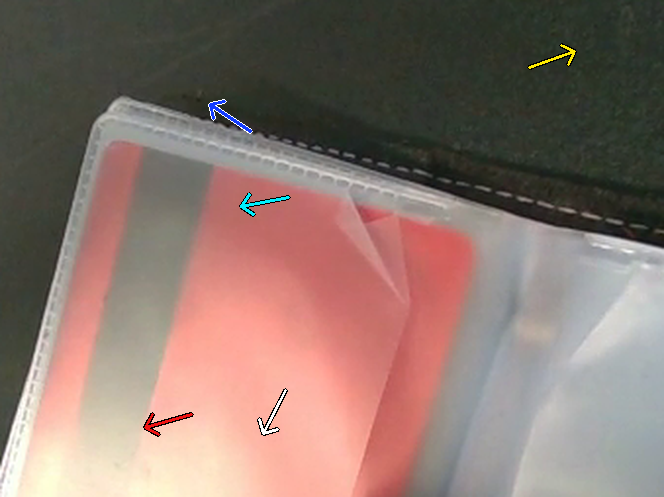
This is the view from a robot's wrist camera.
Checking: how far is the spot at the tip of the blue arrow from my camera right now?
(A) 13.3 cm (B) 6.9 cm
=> A
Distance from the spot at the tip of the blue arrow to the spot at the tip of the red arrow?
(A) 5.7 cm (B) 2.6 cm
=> A
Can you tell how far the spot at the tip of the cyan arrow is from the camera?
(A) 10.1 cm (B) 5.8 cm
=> A
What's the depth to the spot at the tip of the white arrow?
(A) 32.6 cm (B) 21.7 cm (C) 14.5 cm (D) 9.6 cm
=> D
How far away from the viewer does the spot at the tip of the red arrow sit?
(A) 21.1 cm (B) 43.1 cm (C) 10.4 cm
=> C
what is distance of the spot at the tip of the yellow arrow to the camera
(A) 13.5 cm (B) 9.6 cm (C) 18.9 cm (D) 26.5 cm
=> B
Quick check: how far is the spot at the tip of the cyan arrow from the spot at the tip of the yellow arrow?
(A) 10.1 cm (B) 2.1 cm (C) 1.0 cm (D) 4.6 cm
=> D
